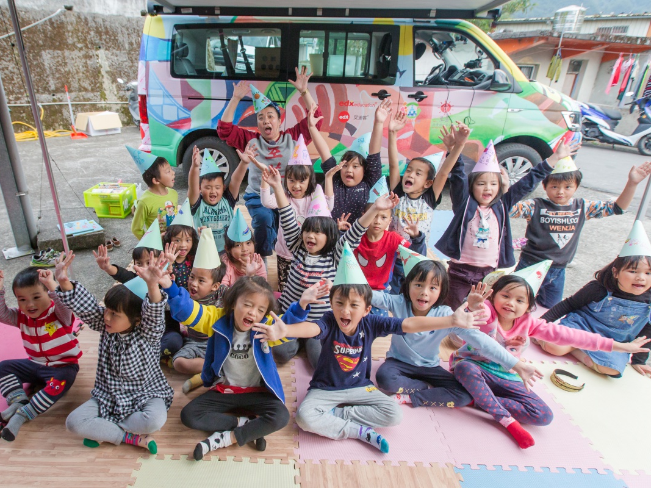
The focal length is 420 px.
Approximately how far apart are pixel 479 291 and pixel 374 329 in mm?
569

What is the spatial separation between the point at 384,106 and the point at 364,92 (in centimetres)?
153

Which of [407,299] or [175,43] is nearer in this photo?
[407,299]

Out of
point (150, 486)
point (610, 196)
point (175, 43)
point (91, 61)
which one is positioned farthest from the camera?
point (91, 61)

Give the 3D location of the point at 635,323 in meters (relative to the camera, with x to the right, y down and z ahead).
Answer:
(1.95, 0.50, 2.65)

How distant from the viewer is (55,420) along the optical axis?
6.86 ft

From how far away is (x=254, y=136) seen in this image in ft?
12.1

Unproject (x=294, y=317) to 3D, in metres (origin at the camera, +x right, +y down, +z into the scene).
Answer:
(-0.15, 0.36, 2.04)

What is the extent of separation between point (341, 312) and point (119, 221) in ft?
12.0

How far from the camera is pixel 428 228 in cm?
323

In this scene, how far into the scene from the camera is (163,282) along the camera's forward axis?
6.22 feet

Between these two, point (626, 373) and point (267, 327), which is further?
point (626, 373)

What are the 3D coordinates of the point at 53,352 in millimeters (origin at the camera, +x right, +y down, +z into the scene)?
(-1442, 578, 2191)

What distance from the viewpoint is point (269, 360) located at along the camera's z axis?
2.10 meters

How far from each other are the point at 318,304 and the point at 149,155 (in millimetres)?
1760

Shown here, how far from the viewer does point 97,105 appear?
33.1 feet

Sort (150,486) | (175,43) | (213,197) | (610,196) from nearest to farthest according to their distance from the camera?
(150,486)
(213,197)
(175,43)
(610,196)

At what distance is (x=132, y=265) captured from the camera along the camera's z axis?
2.20 m

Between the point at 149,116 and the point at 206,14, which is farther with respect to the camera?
the point at 149,116

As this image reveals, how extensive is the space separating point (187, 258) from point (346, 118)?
278 cm

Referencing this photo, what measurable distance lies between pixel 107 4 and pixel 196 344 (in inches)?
423

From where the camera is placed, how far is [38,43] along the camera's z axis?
9.02 metres

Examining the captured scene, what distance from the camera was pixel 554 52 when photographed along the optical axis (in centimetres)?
1328
